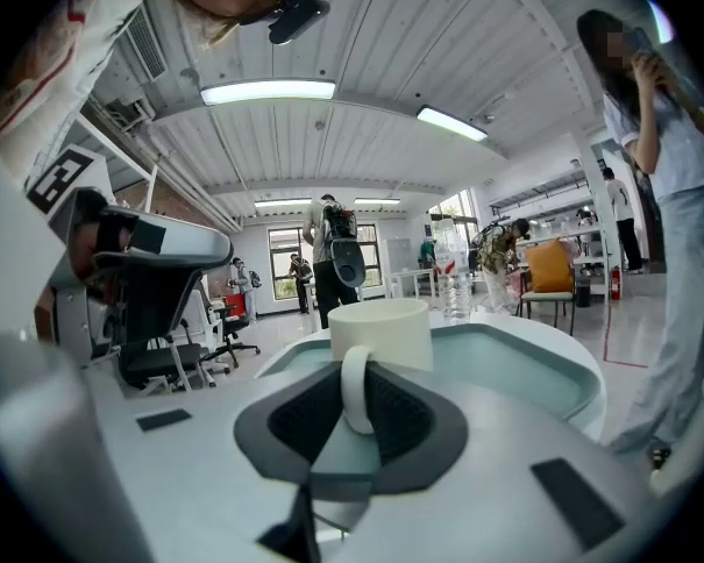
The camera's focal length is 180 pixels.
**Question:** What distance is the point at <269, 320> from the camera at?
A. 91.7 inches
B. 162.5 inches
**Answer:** B. 162.5 inches

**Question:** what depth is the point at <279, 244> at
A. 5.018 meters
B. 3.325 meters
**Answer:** A. 5.018 meters

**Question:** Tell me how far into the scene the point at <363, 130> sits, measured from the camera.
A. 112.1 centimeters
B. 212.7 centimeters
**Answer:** B. 212.7 centimeters

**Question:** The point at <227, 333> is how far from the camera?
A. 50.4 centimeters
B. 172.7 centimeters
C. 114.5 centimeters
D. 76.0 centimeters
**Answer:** B. 172.7 centimeters

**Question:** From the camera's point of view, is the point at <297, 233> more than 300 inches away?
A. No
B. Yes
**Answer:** A. No

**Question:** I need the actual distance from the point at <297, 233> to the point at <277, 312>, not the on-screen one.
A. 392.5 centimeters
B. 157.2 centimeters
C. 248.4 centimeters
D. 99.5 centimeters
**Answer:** C. 248.4 centimeters

